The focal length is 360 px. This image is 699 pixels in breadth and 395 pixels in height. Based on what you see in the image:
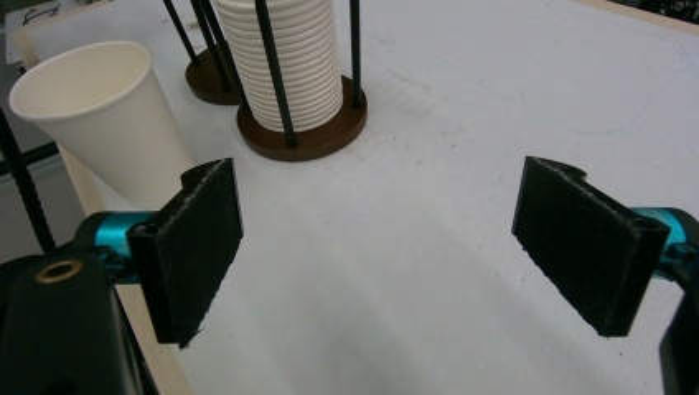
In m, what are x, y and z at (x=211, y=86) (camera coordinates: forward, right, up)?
(0.323, -0.124, 0.100)

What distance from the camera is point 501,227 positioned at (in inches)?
8.57

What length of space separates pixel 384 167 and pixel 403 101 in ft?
0.262

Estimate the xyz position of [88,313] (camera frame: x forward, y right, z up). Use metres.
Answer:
(0.054, -0.040, -0.018)

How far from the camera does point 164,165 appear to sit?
0.229 m

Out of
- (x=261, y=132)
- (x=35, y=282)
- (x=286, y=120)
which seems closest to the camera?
(x=35, y=282)

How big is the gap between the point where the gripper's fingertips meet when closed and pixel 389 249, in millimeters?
106

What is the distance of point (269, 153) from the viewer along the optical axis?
26.6cm

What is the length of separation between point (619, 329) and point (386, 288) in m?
0.131

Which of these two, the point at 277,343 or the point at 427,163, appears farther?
the point at 427,163

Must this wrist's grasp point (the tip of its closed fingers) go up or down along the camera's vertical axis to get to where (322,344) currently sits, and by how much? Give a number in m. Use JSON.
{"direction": "down", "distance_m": 0.069}

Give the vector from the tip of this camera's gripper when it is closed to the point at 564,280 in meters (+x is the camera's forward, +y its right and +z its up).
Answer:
(-0.027, 0.043, -0.014)

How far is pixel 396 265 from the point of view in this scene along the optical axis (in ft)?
0.679

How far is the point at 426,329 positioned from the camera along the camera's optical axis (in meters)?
0.182

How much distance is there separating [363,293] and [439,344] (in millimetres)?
47

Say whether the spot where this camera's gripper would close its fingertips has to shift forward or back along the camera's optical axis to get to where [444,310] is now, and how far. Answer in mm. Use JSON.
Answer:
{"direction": "forward", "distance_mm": 76}

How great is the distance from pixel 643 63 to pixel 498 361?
30.8cm

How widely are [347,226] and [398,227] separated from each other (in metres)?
0.032

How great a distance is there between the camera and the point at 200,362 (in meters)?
0.181

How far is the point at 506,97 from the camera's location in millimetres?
298

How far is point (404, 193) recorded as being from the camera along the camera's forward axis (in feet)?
0.789

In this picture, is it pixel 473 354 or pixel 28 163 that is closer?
pixel 473 354

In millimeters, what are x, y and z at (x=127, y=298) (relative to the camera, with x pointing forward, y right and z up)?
(206, -128, -59)

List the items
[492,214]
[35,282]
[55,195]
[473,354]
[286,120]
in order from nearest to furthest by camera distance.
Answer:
1. [35,282]
2. [473,354]
3. [492,214]
4. [286,120]
5. [55,195]

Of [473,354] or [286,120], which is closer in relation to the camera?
[473,354]

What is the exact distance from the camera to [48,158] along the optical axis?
4.154ft

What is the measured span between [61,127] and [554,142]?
1.007 feet
